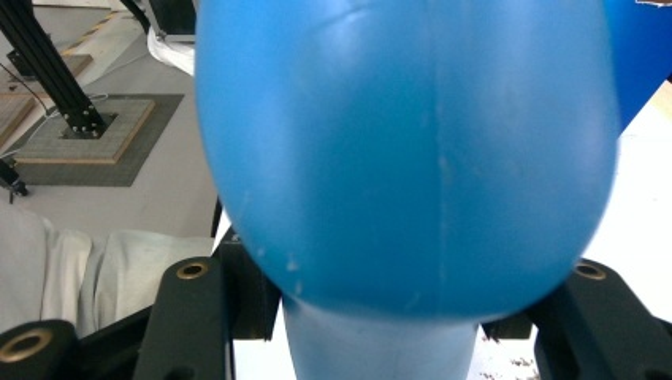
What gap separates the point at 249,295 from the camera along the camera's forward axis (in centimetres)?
7.7

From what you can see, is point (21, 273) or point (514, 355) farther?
point (21, 273)

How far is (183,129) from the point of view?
1.377 meters

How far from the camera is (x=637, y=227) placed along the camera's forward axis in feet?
0.996

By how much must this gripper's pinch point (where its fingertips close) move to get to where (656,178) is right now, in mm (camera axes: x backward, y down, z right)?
(-231, -18, 314)

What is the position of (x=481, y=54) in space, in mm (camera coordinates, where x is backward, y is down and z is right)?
(-42, -17, 18)

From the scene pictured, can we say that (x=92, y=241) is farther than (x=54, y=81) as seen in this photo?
No

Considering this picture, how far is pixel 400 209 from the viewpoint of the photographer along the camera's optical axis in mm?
46

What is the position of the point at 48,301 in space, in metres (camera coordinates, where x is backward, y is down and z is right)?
(-0.346, 0.114, -0.291)

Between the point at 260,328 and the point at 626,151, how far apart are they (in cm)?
45.1

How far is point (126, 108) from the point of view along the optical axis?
1.450 metres

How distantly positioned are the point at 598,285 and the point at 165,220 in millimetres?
1169

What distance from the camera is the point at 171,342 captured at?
0.051 m

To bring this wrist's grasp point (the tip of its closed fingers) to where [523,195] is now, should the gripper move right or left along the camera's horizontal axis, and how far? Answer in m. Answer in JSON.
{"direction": "right", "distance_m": 0.017}

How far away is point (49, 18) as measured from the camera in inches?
84.10

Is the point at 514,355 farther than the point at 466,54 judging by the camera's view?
Yes

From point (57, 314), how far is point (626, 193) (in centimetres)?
57.2

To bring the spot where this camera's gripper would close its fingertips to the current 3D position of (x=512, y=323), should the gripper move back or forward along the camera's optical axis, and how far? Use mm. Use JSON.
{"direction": "back", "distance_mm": 38}

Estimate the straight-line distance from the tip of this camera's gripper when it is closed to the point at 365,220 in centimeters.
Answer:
6.5

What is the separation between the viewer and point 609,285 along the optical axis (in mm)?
67

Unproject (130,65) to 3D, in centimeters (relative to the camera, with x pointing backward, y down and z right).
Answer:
(-173.0, -62.7, -103.5)

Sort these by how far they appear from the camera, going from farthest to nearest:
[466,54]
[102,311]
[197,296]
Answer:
[102,311]
[197,296]
[466,54]

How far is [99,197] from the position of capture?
1146 mm

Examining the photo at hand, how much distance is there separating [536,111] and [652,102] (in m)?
0.583

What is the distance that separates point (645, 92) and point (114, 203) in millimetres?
1304

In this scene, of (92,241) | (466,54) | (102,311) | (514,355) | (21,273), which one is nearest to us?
(466,54)

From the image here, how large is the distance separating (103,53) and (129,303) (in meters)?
1.926
